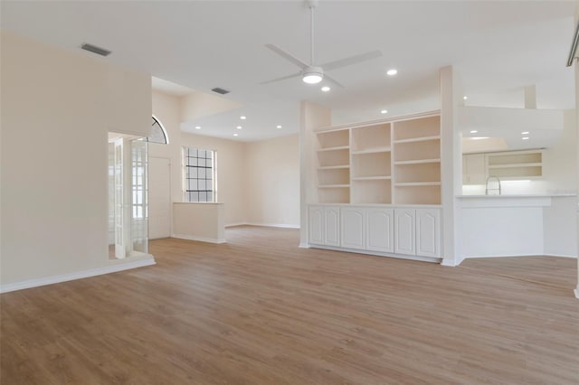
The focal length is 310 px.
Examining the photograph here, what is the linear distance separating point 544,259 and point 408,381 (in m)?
4.80

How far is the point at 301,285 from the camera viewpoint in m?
3.81

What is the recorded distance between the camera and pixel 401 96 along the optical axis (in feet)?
20.4

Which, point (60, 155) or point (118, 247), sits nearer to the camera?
point (60, 155)

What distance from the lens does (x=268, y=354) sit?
2.16 metres

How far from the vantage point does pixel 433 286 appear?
148 inches

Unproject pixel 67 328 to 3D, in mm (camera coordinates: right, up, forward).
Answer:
(-1904, -1167, 2623)

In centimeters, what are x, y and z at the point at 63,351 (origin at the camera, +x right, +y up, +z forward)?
(-165, -116, 224)

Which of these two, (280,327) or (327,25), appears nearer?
(280,327)

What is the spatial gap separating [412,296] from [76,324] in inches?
130

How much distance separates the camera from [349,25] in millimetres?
3559

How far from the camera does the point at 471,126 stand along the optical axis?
509cm

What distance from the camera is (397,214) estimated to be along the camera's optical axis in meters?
5.37

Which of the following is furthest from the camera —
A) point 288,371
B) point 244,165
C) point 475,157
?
point 244,165

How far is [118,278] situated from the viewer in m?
4.21

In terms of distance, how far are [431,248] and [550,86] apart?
4.03 metres

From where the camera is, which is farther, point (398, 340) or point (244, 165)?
point (244, 165)

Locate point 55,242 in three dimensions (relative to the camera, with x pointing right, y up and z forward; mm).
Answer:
(-3078, -661, 4027)

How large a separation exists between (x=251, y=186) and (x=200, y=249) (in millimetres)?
5504

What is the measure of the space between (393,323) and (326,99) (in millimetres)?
4913

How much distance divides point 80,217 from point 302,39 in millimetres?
3852

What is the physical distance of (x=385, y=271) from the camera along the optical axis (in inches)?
177

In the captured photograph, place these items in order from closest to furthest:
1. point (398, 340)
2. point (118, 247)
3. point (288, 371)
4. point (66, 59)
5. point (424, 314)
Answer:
point (288, 371), point (398, 340), point (424, 314), point (66, 59), point (118, 247)
